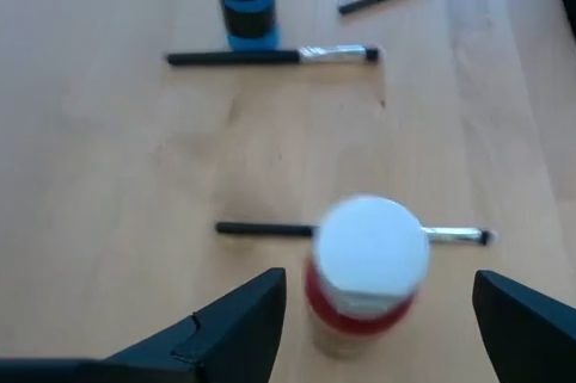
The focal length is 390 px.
Would the blue bottle at (252, 24) need a longer hook than the white cap at (369, 243) to pull it in to the camera?
Answer:
Yes.
If the gripper slid straight sideways into the blue bottle at (252, 24), which side of the blue bottle at (252, 24), as the camera sees it, would take the hit, right or left?
Answer:
Right.
On a mirror-reversed display of this view, which side of the white cap at (369, 243) would the blue bottle at (252, 24) show up on, left or right?
Answer:
Right.
